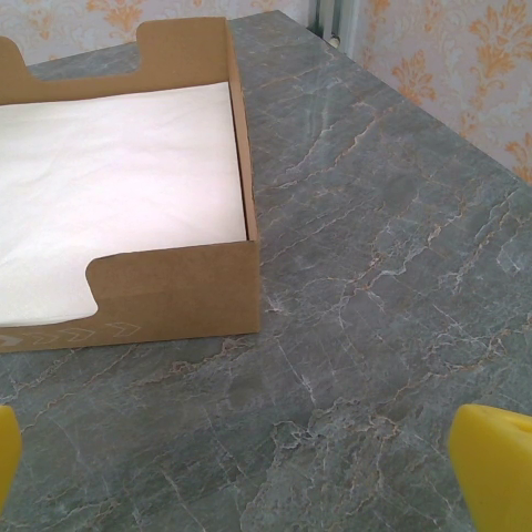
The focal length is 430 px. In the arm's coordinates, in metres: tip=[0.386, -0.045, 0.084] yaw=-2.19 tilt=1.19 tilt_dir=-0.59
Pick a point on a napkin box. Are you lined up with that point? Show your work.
Napkin box: at (174, 293)
Where the gripper would land if lowered vertically: (251, 507)
Offset right in the picture ≈ -0.026 m
Offset up in the picture ≈ 0.065 m
Picture right, in the arm's axes = (cos(yaw), sin(yaw)) = (cos(-2.19), sin(-2.19)) = (-0.580, -0.814)
Picture up, in the arm's axes = (-sin(yaw), cos(yaw)) = (0.814, -0.580)
Move = offset right × picture right + offset up × picture up = -0.026 × (-0.580, -0.814) + 0.065 × (0.814, -0.580) = (0.068, -0.017) m
New position = tip + move = (0.386, -0.045) + (0.068, -0.017) = (0.454, -0.062) m
Distance to move = √(0.068² + (-0.017)²) = 0.070 m
Lined up (within 0.02 m)? 0.070 ≥ 0.02, so no
